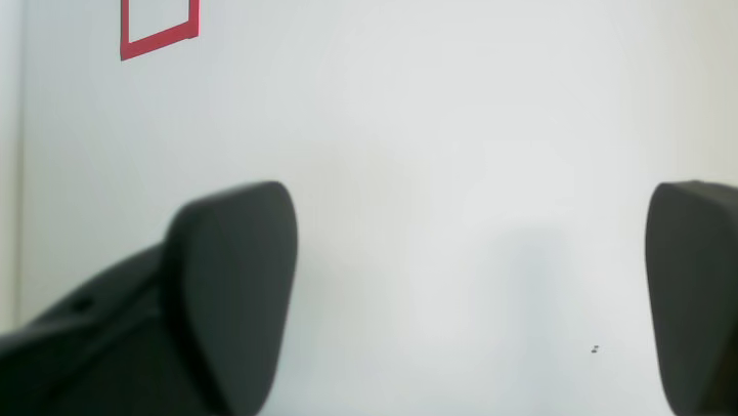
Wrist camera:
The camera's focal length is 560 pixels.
Not the pixel distance, the real one: how far is pixel 556,352 from pixel 73,119?
1. 68.6 cm
2. 119.4 cm
3. 39.4 cm
4. 207.8 cm
3
How far away does pixel 362,359 sit from the point where this was shot?
1. 12.5 cm
2. 6.3 cm
3. 24.5 cm
4. 3.2 cm
3
Is pixel 570,138 at less than 36 cm from the camera?
1. No
2. Yes
2
Using depth, how far is pixel 362,359 from pixel 570,138?
1. 36.6 cm
2. 13.0 cm
3. 21.8 cm
2
Pixel 556,352 or pixel 242,279: which one is nearer the camera?
1. pixel 242,279
2. pixel 556,352
1
